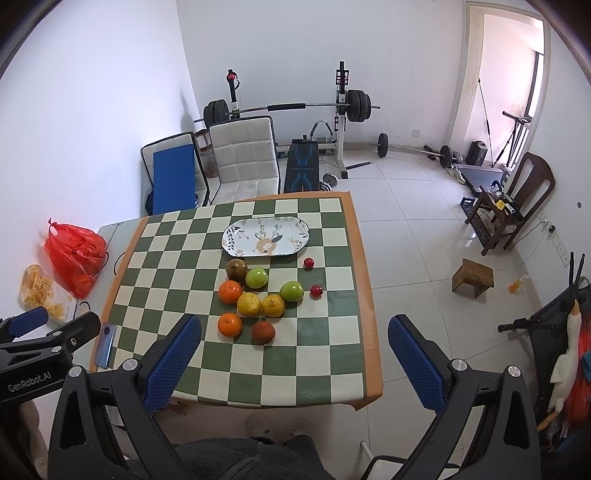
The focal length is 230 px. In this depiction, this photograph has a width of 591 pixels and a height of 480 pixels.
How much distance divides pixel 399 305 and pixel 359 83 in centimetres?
212.0

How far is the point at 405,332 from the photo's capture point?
0.10m

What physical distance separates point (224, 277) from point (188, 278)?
121 millimetres

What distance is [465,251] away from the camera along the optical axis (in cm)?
147.3

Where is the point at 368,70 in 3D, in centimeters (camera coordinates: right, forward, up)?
(75.6, 167.5, 181.7)

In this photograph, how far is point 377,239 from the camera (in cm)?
159.7

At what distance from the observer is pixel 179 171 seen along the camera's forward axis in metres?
1.19

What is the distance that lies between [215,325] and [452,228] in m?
1.96

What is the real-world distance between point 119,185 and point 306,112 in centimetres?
187.7

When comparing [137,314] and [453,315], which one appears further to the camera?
[453,315]

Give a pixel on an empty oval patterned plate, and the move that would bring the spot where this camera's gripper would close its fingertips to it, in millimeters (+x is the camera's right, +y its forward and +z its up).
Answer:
(266, 236), offset (-87, 587, 79)

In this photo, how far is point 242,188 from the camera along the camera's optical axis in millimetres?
1381

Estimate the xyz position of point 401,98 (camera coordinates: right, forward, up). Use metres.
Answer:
(1.182, 1.883, 1.670)

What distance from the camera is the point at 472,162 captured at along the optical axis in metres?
2.20

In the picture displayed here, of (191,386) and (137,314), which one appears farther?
(137,314)

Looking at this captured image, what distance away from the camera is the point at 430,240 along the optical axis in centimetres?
156.6

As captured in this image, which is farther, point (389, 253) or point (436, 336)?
point (389, 253)

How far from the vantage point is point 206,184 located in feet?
4.64
